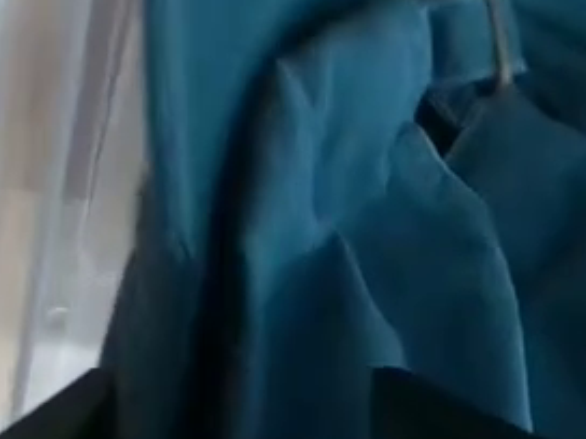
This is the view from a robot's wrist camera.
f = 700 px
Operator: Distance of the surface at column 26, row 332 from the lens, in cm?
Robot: Approx. 24.2 cm.
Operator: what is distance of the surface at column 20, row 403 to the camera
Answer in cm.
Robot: Approx. 24.8 cm.
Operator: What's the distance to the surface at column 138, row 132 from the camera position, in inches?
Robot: Approx. 9.5 in.
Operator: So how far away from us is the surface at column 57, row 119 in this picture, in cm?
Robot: Approx. 23.0 cm.
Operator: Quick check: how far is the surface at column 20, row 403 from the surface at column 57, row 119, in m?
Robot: Approx. 0.108 m.
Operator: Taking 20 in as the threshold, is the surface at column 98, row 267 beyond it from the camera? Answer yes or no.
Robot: No.
